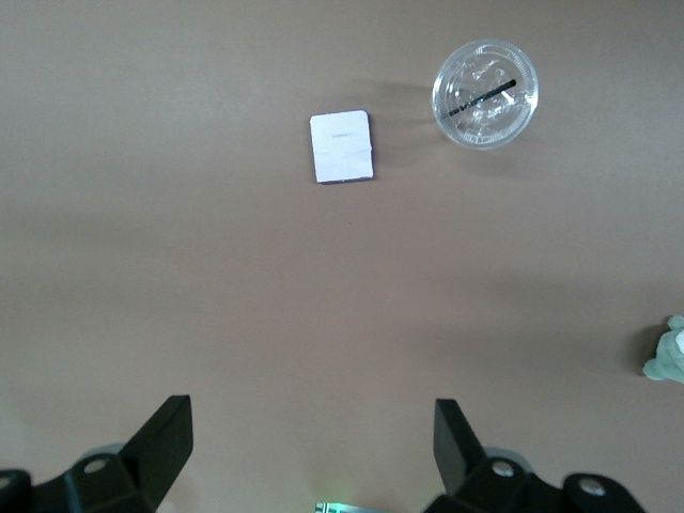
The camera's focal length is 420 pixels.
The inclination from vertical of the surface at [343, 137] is 89°.
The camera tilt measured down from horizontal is 77°.
